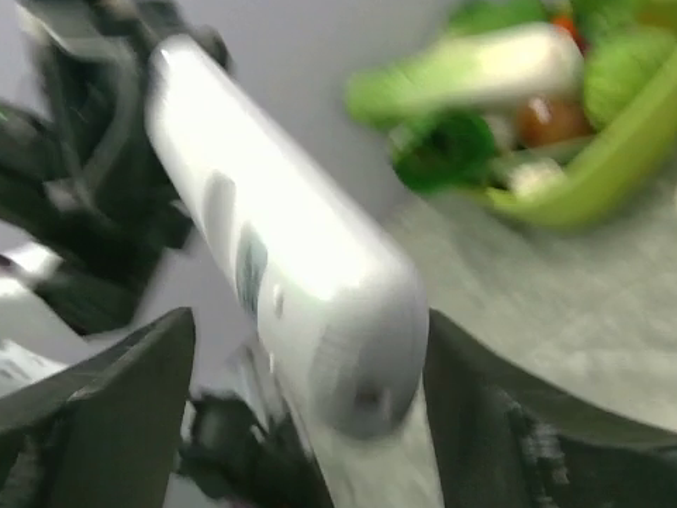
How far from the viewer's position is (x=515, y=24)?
0.680 m

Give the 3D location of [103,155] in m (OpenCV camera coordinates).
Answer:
(-0.095, -0.040, 0.221)

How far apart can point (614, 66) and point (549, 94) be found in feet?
0.198

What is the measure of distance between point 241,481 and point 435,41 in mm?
614

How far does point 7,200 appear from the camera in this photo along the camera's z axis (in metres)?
0.317

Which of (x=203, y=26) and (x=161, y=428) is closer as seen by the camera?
(x=161, y=428)

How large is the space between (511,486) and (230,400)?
0.502m

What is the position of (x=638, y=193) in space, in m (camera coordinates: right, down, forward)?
(0.281, -0.057, 0.523)

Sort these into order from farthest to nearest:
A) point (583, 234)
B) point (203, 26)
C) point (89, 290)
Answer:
point (203, 26)
point (583, 234)
point (89, 290)

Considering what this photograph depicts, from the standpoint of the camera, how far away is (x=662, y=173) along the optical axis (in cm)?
51.7

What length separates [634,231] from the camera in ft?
1.639

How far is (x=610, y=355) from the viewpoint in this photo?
443 mm

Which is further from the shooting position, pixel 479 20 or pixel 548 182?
pixel 479 20

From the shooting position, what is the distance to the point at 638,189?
0.526 metres

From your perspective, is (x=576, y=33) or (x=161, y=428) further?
(x=576, y=33)

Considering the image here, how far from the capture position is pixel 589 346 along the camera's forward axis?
18.12 inches

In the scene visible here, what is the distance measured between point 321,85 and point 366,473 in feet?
1.620

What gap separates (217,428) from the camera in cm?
52.2

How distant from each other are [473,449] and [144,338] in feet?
0.226

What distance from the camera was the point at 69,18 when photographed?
24.0 centimetres

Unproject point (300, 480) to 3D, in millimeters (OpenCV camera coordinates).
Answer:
(-40, 239, 582)

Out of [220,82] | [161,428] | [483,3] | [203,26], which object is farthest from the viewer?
[483,3]

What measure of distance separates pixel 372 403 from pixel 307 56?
689mm
